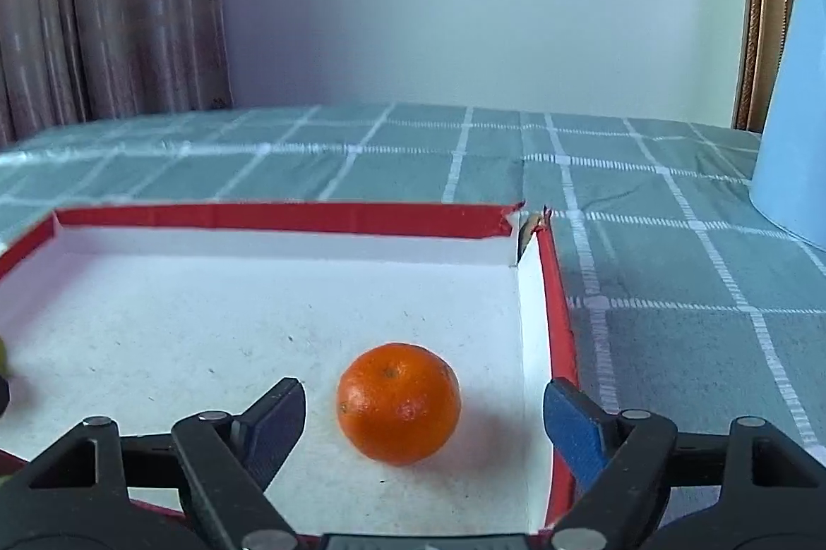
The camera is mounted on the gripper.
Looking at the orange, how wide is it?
4.3 cm
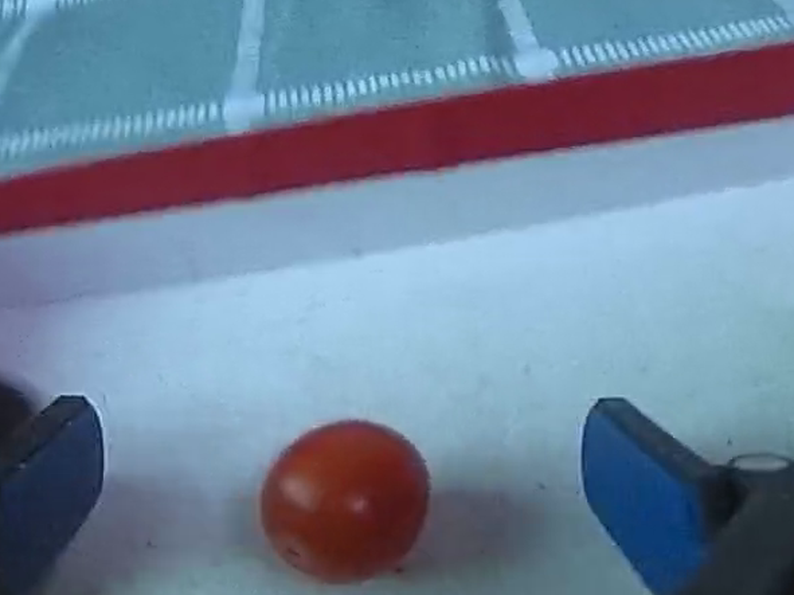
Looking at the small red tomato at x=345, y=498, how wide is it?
2.5 cm
